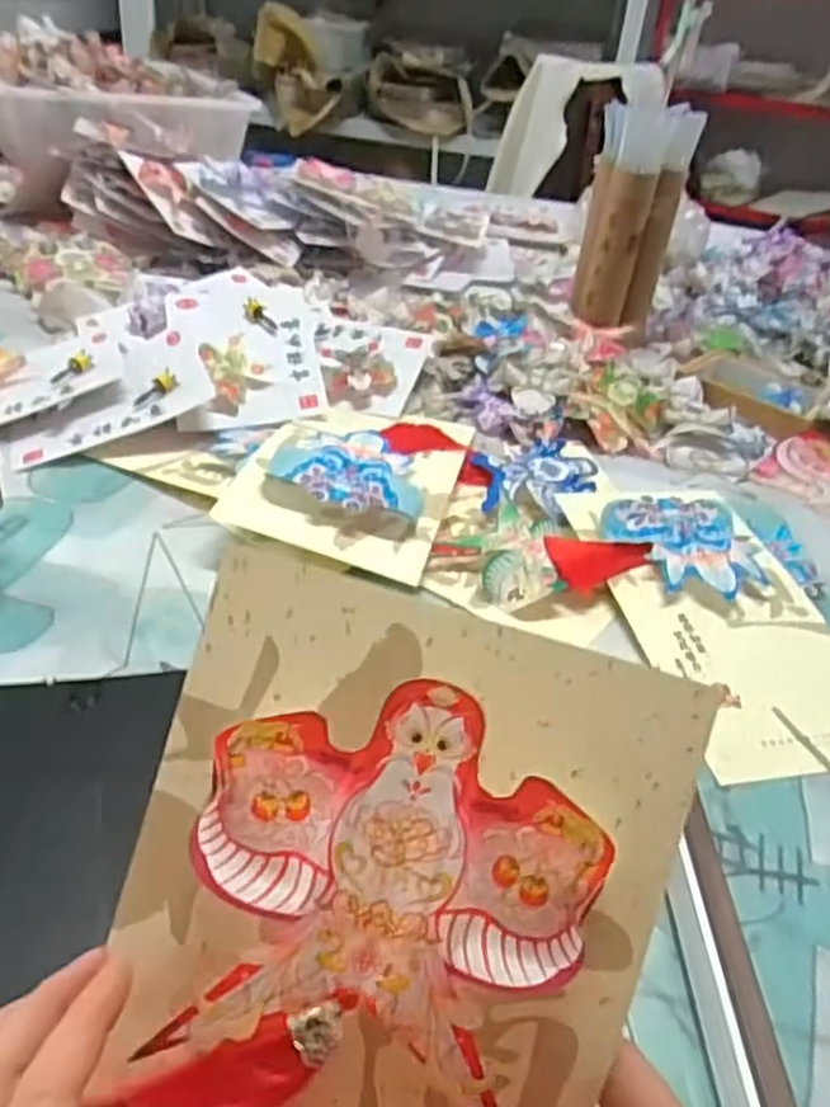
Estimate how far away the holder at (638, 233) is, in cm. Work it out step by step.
Opposite edges: (663, 105), (596, 329)
True size ≈ 30.4 cm
Apparent size = √((663 - 596)² + (329 - 105)²) = 234 px
Focal length ≈ 870 px
Depth = focal length × true size / apparent size = 870 × 30.4 / 234 = 113.0 cm
